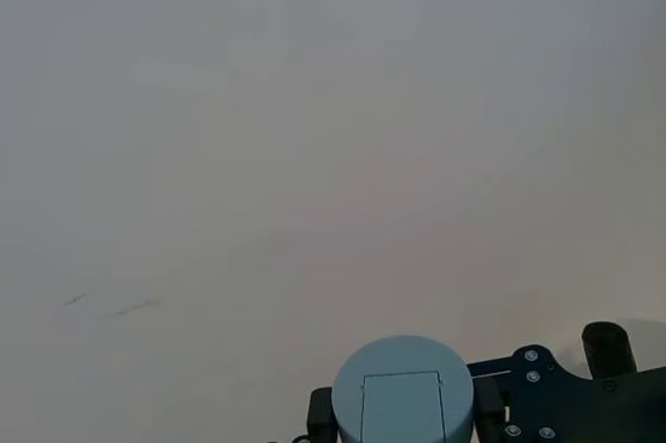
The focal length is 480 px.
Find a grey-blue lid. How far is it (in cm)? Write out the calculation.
Location: (403, 391)
Endpoints: (334, 409), (470, 409)
Span in pixels = 470 - 334 = 136 px
Physical span ≈ 4.9 cm
Depth = focal length * physical span / span in pixels = 480 * 4.9 / 136 = 17.3 cm
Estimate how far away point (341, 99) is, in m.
0.432
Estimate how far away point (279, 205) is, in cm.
41.0
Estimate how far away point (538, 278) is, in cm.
56.0
